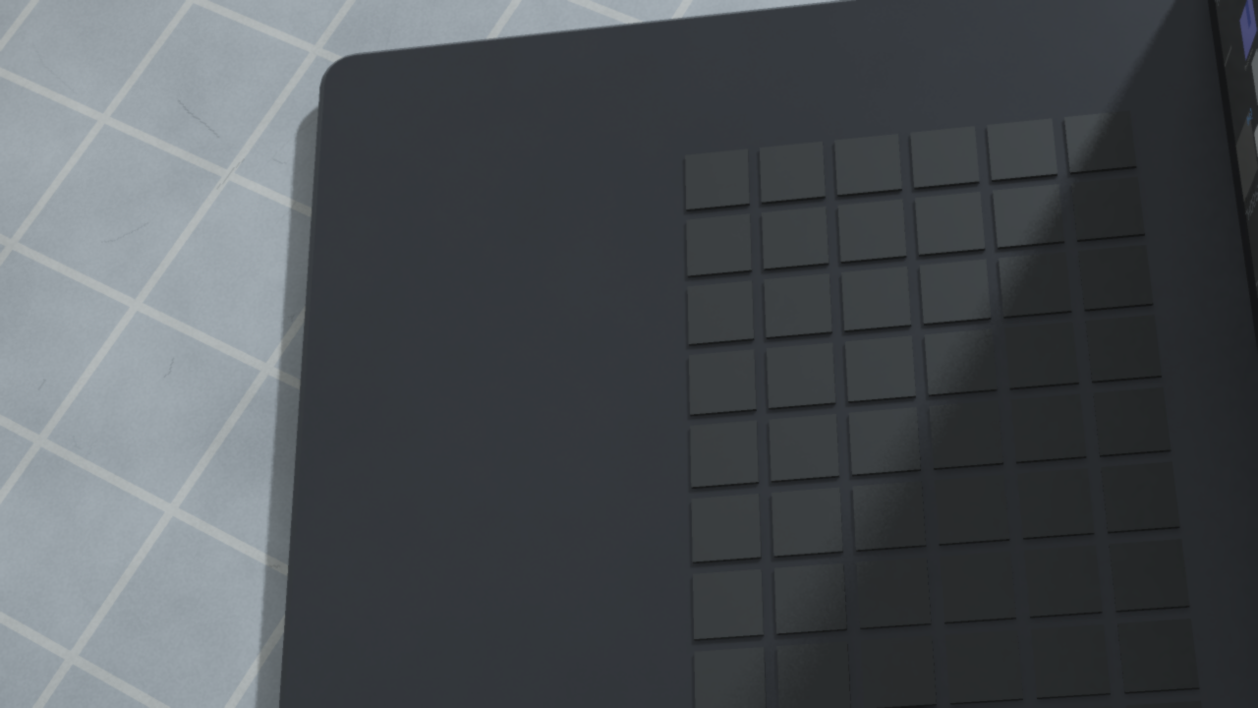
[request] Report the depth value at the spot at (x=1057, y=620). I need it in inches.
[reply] Maybe 20.8 in.
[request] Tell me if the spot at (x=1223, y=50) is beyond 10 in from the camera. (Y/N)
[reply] Y
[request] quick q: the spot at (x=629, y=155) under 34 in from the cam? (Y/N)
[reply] Y
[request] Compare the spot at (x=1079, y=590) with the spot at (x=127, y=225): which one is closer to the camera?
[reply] The spot at (x=1079, y=590) is closer to the camera.
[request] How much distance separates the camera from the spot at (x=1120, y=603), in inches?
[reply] 20.8 in or so.
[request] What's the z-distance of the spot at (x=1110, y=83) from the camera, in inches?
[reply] It's about 23.2 in away.
